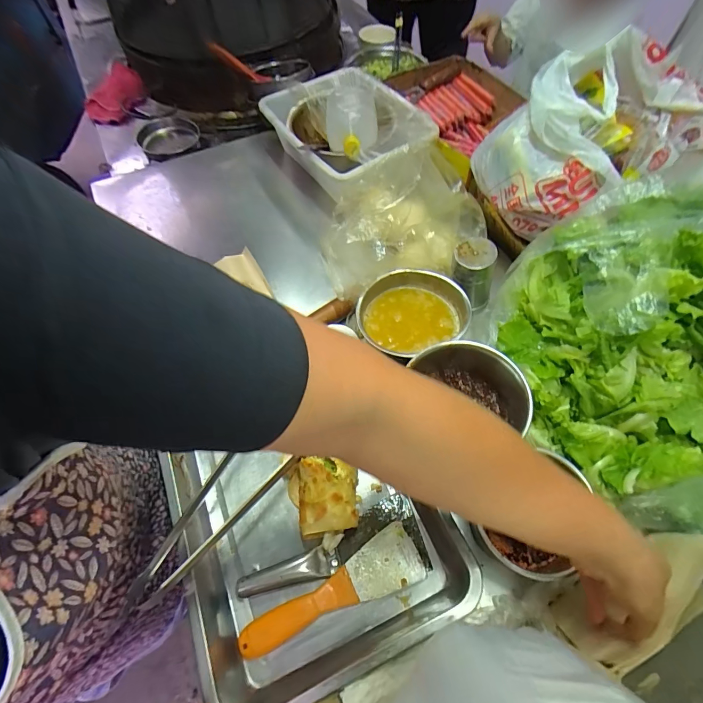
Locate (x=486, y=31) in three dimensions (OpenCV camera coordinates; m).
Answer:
(0.260, -0.603, 0.730)

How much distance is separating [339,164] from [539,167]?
33.8 cm

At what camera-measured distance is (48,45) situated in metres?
1.05

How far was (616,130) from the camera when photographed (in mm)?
487

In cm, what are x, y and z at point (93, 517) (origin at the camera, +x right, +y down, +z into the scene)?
(-16.2, 10.6, 24.1)

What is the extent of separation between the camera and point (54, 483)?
211 millimetres

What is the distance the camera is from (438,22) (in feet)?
3.22

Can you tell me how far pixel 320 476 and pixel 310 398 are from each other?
28.3 centimetres

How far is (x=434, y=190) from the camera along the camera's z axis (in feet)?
2.02

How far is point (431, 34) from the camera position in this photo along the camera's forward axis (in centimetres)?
101.6

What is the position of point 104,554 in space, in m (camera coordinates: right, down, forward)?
(-0.155, 0.129, 0.238)

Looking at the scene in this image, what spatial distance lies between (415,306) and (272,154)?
46.2 centimetres

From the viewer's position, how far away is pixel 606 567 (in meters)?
0.25

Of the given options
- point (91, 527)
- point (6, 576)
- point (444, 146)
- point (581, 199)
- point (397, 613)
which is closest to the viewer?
point (6, 576)

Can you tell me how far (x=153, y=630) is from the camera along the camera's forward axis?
58.9cm

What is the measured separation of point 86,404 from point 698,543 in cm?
48.7

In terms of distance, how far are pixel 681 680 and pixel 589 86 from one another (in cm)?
68.0

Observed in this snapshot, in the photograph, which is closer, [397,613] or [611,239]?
[397,613]

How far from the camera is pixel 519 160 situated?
0.51 m

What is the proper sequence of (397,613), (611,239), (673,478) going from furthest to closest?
(611,239) → (397,613) → (673,478)

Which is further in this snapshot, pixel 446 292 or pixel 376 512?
pixel 446 292

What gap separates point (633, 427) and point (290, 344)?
0.43 meters

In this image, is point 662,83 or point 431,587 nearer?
point 431,587
